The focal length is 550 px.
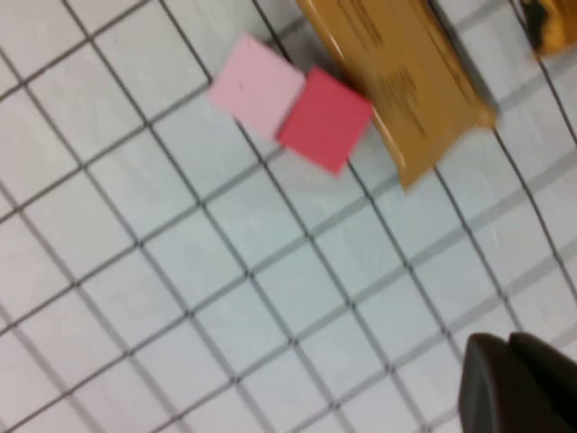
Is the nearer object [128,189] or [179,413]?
[128,189]

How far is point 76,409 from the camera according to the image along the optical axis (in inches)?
12.47

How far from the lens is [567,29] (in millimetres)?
288

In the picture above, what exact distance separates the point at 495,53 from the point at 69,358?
290 millimetres

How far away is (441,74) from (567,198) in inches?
4.49

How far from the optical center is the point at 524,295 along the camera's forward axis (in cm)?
33.7

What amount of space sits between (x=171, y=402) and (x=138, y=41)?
20.2cm

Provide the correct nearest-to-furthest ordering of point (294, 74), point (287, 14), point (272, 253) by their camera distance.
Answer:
point (294, 74)
point (287, 14)
point (272, 253)

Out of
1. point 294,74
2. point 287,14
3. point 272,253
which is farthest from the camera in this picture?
point 272,253

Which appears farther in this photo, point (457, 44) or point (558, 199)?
point (558, 199)

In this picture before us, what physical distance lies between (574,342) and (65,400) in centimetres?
31.2

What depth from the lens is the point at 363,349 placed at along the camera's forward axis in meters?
0.330

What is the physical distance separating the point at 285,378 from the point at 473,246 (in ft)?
0.449

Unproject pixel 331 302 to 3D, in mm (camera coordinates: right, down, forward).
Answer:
(26, 43, 321)

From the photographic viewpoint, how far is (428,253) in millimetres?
322

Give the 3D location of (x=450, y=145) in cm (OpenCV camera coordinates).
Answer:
(8.9, -4.5, 29.8)

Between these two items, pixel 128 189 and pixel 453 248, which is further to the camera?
pixel 453 248

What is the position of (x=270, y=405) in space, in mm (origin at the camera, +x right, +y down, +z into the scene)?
(-10, 106, 331)

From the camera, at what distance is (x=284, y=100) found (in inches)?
10.14

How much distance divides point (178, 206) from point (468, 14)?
0.607 feet

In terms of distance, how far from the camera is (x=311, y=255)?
0.312 meters

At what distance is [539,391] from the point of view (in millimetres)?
91

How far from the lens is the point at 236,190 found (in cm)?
29.9
